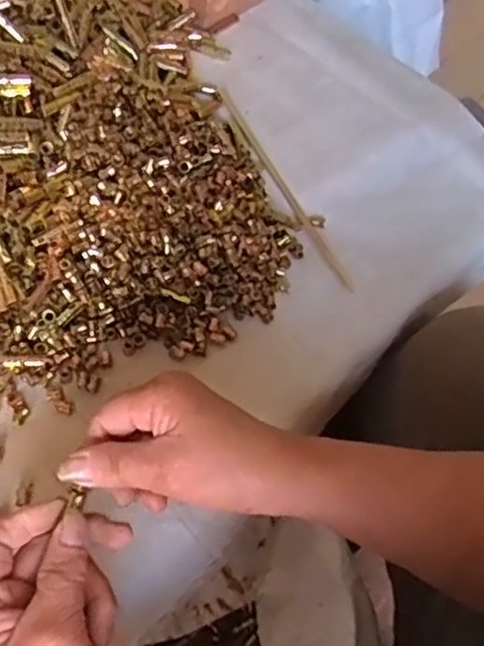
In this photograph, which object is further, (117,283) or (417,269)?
(417,269)

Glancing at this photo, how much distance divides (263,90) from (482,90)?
3.687ft

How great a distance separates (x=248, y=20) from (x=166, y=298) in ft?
1.036

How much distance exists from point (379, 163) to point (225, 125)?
14.0cm

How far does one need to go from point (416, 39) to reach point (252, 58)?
378 millimetres

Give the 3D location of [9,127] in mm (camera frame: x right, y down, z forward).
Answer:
(-167, -141, 453)

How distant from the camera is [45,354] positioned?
1.520 ft

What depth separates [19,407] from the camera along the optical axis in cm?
44.8

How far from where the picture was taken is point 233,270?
49.1 cm

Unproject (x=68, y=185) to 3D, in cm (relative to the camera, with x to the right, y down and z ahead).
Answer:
(-12.6, -9.9, 46.0)

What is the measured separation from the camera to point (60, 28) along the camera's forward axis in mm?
488

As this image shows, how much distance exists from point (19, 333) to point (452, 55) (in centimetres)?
139.1

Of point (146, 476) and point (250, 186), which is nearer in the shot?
point (146, 476)

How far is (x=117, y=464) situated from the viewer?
0.350 meters

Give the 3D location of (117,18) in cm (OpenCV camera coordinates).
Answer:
(-10.7, -26.3, 54.2)

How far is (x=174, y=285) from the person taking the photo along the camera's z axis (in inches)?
19.03

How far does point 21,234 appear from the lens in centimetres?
44.8

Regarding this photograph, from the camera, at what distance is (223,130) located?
0.548 m

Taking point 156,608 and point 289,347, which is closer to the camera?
point 156,608

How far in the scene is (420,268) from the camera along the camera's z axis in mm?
531

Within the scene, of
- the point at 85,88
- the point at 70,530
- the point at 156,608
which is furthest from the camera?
the point at 85,88

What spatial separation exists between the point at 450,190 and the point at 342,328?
6.64 inches

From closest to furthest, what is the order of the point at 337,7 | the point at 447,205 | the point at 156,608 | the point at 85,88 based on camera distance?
the point at 156,608, the point at 85,88, the point at 447,205, the point at 337,7
